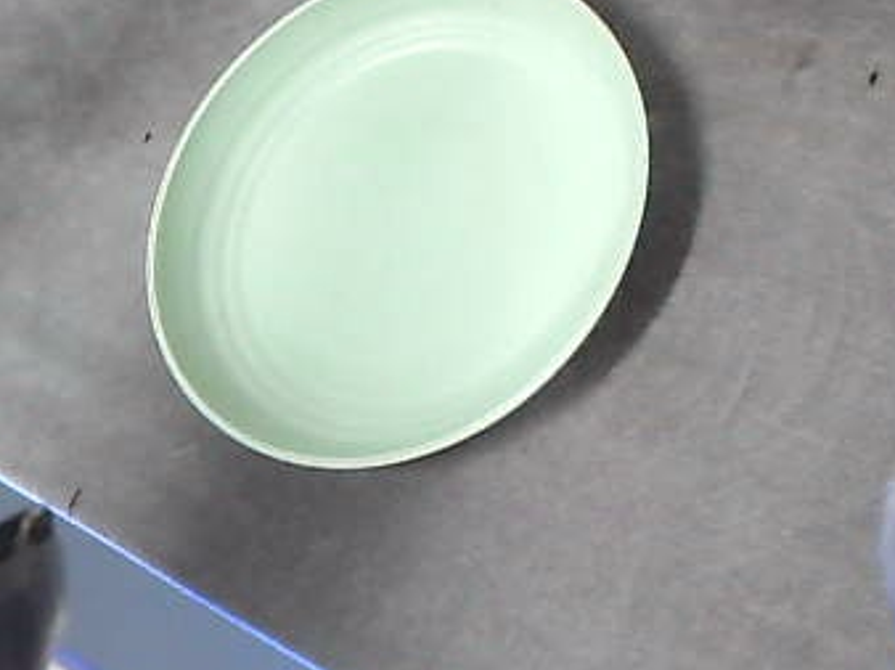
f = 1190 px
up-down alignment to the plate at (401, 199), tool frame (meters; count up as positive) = -0.051
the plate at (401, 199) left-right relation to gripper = left
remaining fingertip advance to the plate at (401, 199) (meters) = 0.316
